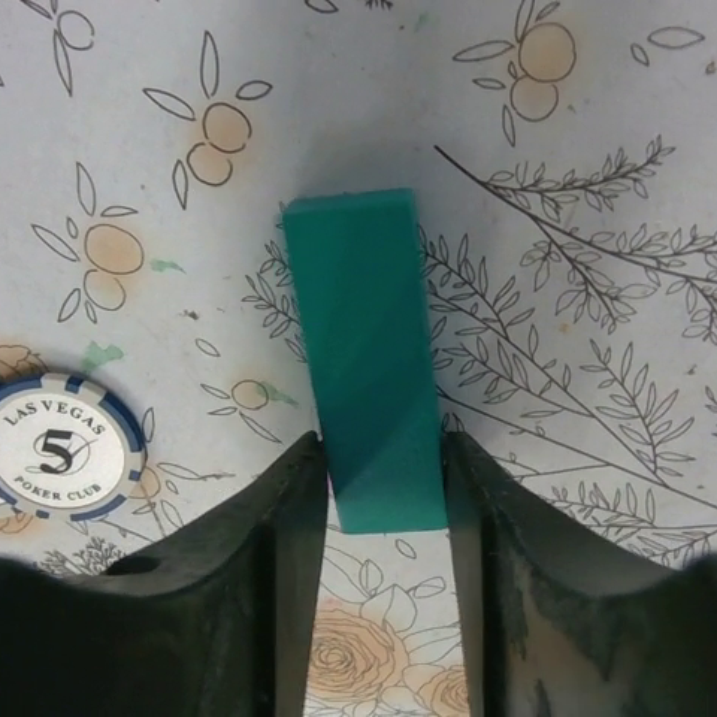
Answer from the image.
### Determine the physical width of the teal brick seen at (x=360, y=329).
~2.5 centimeters

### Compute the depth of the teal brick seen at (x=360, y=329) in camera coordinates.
~12.7 centimeters

